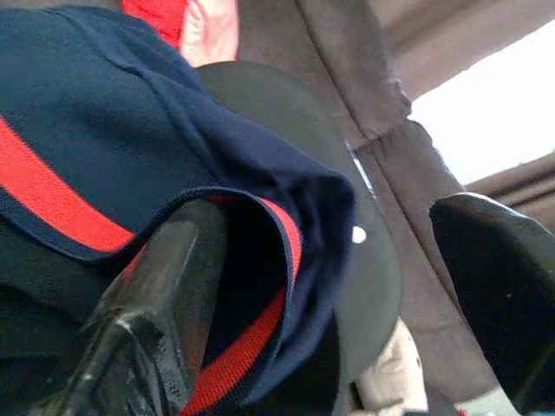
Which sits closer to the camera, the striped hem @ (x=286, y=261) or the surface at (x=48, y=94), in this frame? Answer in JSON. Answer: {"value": "striped hem @ (x=286, y=261)"}
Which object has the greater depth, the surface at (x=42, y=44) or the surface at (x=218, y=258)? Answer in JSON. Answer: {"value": "surface at (x=42, y=44)"}
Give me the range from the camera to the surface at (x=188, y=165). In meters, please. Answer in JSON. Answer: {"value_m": 0.128}
